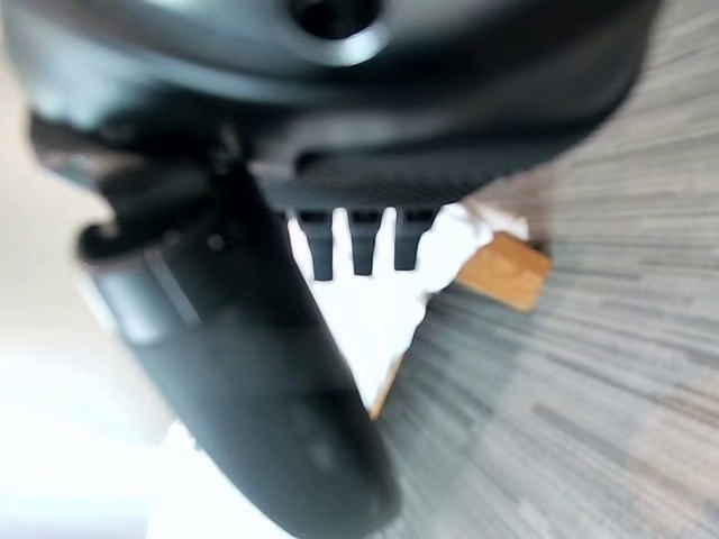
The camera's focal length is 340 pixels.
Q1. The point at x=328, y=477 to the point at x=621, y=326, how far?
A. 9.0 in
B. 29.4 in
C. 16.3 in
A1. B

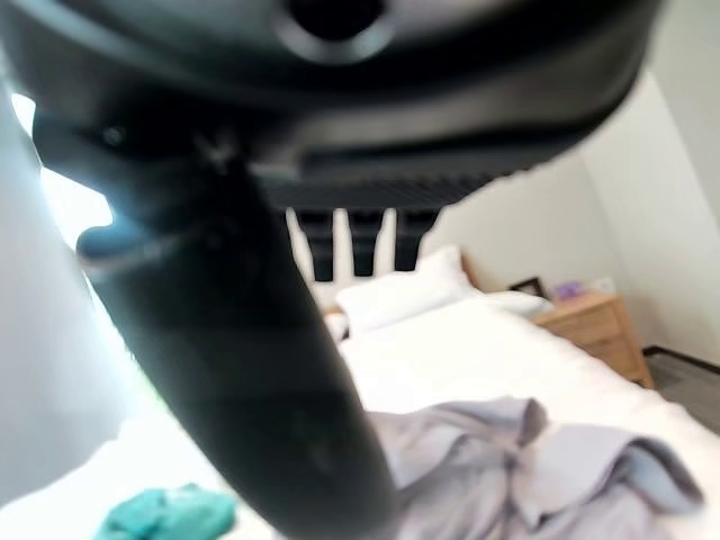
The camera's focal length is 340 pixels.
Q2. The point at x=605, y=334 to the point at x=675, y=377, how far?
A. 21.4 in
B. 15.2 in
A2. B

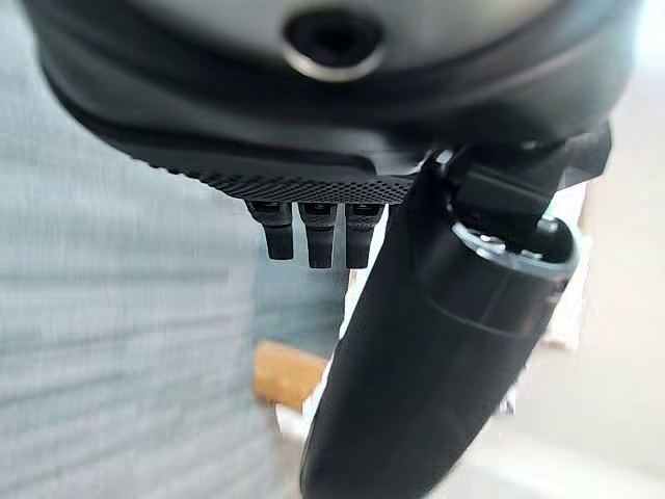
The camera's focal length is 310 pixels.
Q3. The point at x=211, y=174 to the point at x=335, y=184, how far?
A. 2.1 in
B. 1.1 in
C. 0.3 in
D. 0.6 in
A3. B

